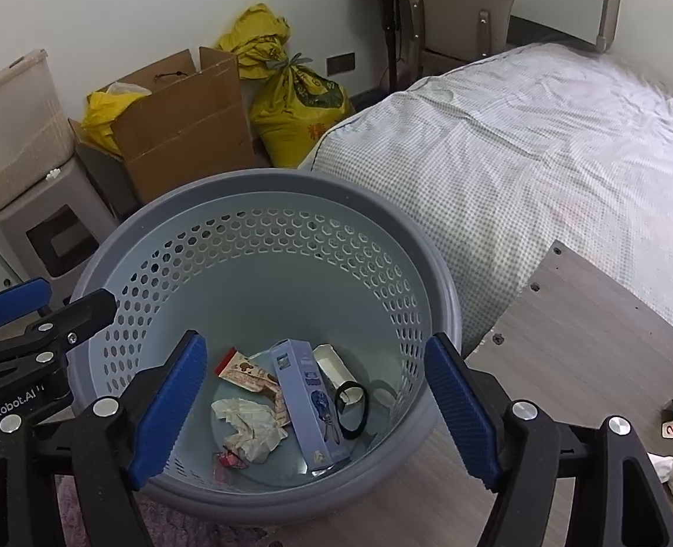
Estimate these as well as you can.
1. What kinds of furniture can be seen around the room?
A bed, a stool and a wooden board
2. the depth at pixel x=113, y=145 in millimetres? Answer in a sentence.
I'd say 723 mm.
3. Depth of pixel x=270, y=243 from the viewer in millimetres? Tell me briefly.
About 342 mm from the camera.
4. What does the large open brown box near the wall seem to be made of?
Cardboard
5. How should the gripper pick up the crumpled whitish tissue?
Pinch it gently from above
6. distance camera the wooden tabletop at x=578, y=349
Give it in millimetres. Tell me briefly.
Looks like 204 mm.
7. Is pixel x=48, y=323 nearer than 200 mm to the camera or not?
Yep
